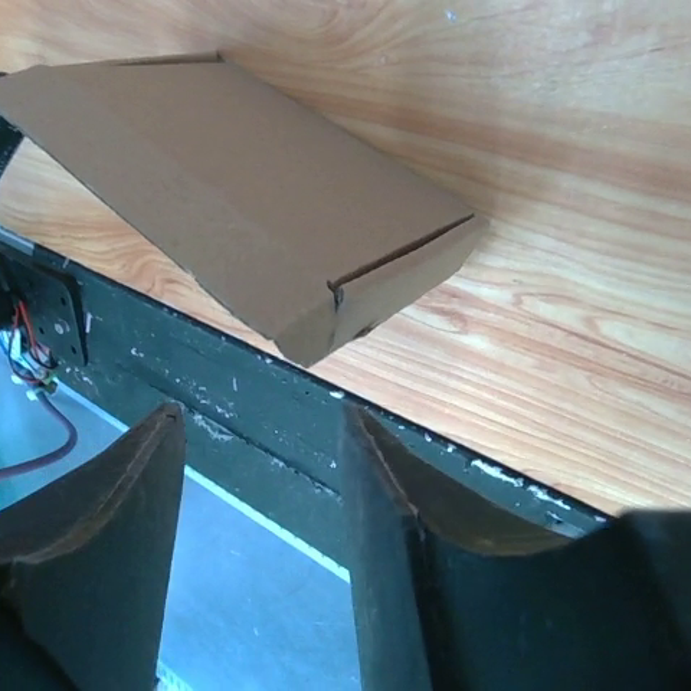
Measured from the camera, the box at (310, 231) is 17 centimeters away.
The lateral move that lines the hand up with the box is 2 centimeters right.
